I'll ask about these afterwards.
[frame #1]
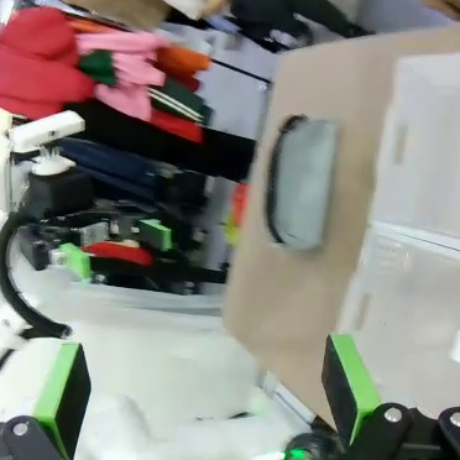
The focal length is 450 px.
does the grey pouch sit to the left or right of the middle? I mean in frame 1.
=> Right.
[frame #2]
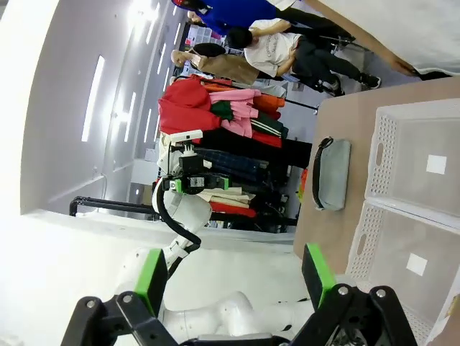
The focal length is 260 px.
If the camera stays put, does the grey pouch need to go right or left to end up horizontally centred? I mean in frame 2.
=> Left.
